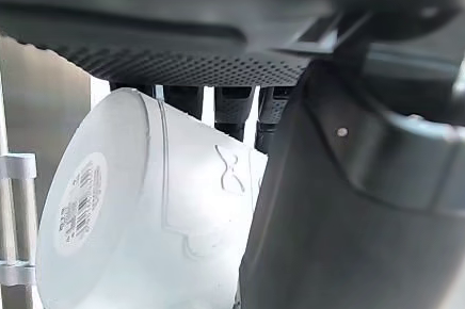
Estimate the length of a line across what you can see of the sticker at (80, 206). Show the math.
Actual size ≈ 3.1 cm
Opposite edges: (70, 254), (93, 154)
Apparent size = √((93 − 70)² + (254 − 154)²) = 103 px
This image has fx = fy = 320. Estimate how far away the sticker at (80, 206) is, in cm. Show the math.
Distance = focal length × actual size ÷ apparent size = 320 × 3.1 ÷ 103 = 9.6 cm
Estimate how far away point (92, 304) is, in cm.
8.1
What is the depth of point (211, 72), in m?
0.08
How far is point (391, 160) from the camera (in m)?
0.04
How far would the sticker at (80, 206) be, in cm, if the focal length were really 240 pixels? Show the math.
Distance = focal length × actual size ÷ apparent size = 240 × 3.1 ÷ 103 = 7.2 cm
